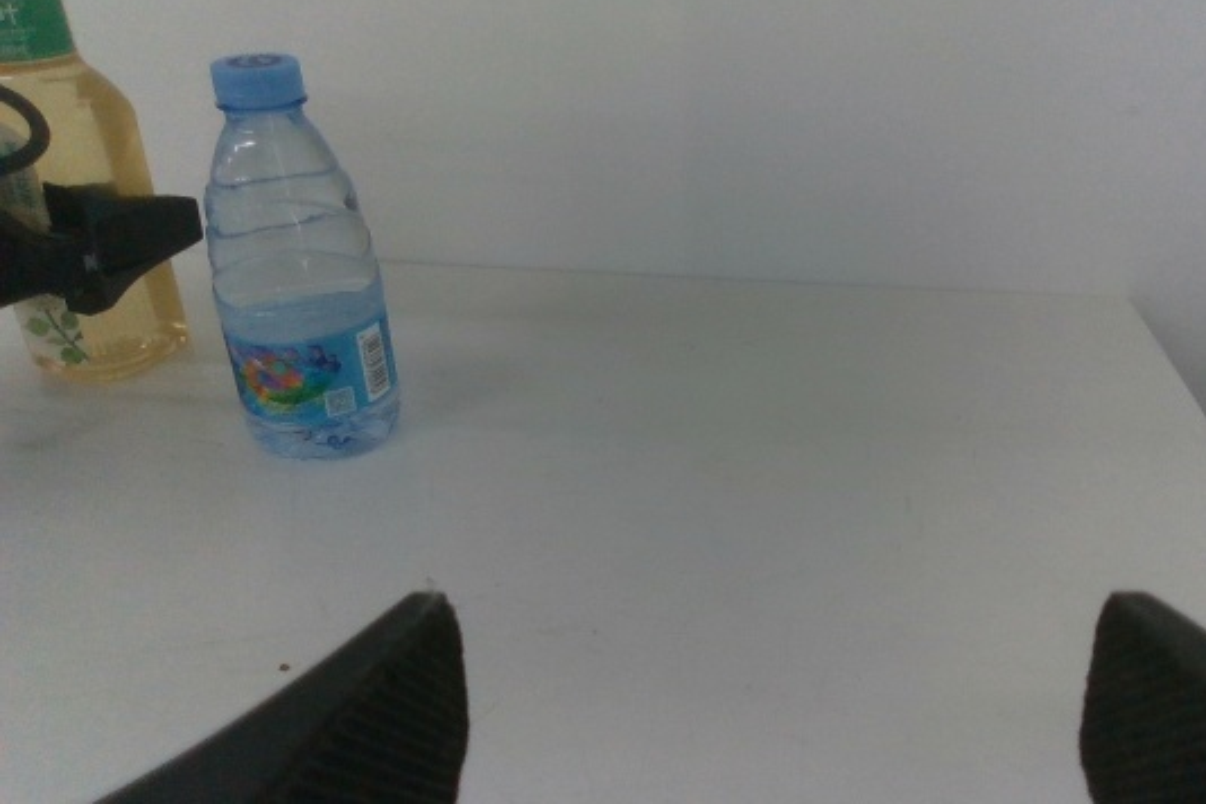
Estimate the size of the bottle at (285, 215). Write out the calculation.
True span: about 16.4 cm
Endpoints: (258, 54), (326, 457)
Span in pixels = sqrt((326 - 258)^2 + (457 - 54)^2) = 409 px
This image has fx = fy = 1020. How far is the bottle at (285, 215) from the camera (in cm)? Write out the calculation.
Depth = focal length * true span / span in pixels = 1020 * 16.4 / 409 = 40.9 cm
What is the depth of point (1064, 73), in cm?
56.4
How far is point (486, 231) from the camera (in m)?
0.628
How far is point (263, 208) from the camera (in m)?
0.394
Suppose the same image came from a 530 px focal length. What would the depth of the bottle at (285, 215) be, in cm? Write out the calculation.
Depth = focal length * true span / span in pixels = 530 * 16.4 / 409 = 21.3 cm
